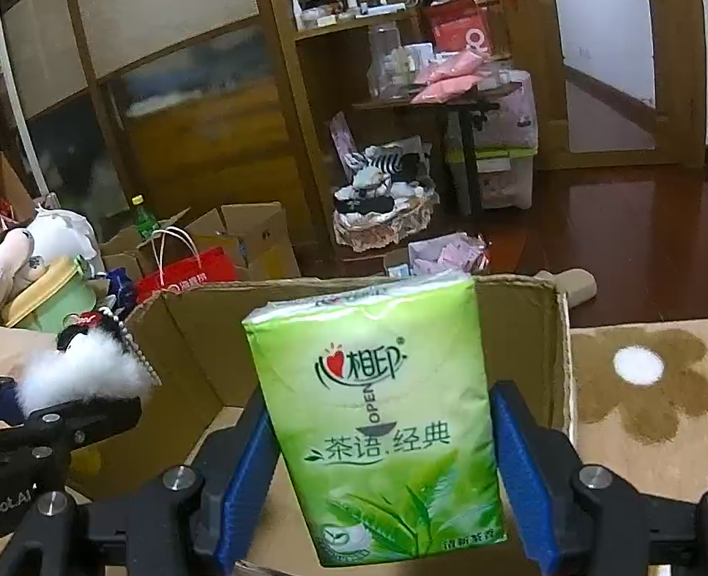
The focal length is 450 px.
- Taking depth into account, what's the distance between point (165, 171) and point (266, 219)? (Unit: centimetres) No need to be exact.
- About 56 cm.
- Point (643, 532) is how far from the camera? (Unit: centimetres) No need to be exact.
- About 5 cm.
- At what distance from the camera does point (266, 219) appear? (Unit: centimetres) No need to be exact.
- About 116 cm.
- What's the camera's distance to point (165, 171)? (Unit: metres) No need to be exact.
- About 1.44 m.
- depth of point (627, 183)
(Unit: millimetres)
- About 1502 mm.
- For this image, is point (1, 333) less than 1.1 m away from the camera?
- Yes.
